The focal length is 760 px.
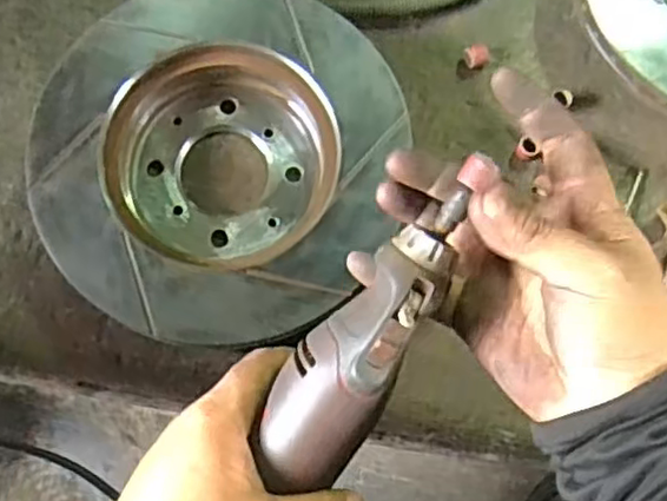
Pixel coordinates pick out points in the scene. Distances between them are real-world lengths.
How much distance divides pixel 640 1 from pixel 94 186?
0.405 metres

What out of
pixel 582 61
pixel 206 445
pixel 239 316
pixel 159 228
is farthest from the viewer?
pixel 582 61

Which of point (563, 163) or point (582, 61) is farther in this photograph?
point (582, 61)

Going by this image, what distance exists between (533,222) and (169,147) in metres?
0.332

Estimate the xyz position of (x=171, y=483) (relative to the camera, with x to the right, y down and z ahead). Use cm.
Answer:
(-6.5, 9.3, 29.8)

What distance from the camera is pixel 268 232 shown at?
1.769ft

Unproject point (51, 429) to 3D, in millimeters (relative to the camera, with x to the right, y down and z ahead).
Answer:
(-277, 176, 728)

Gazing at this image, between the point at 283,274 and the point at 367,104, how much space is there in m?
0.130

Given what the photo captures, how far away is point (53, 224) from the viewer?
1.619 feet

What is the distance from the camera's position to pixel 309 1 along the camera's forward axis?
21.16 inches

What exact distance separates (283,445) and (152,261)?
0.718 feet

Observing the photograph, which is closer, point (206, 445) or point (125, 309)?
point (206, 445)

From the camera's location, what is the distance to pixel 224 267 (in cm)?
49.7

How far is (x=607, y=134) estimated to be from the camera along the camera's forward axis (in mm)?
579

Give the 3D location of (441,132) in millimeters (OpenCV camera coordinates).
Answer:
(78, -86, 568)

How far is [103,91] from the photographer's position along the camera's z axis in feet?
1.683

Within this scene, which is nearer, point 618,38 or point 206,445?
point 206,445

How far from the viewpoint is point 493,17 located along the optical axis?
598 mm

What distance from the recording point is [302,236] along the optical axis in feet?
1.660

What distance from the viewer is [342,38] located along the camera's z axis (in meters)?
0.532

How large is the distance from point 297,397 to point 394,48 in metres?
0.350

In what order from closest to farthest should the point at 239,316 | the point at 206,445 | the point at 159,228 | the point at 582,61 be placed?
the point at 206,445
the point at 239,316
the point at 159,228
the point at 582,61

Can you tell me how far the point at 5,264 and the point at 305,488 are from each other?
32.1cm
